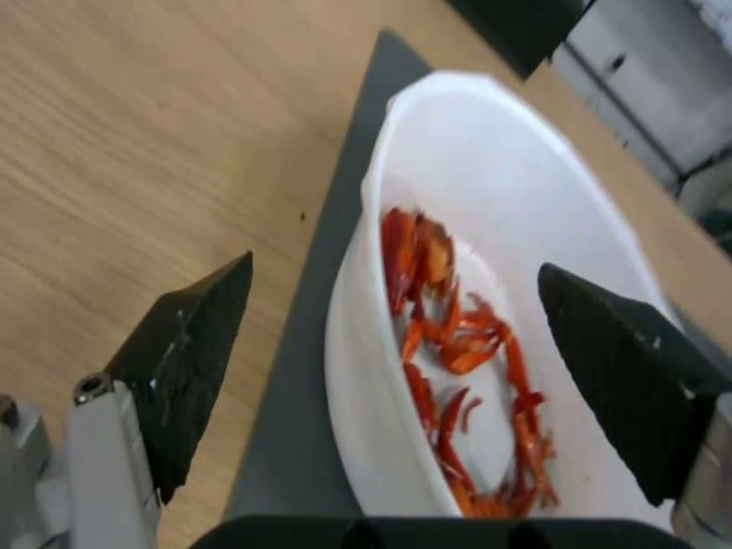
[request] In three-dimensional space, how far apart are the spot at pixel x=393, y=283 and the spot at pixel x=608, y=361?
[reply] 14.6cm
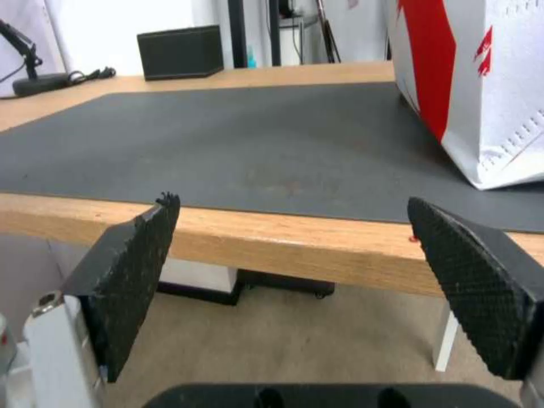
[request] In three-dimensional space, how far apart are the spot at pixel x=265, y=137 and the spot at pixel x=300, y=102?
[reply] 14.5cm
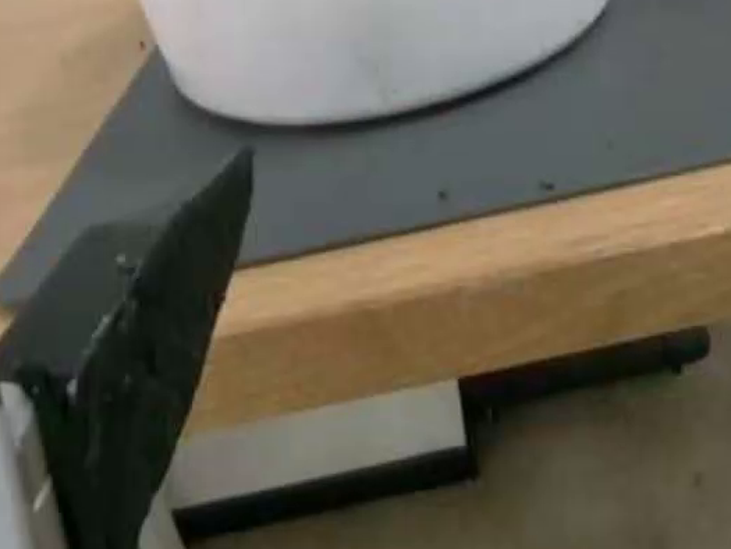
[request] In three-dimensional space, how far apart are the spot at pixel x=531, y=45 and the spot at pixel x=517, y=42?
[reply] 0.7cm
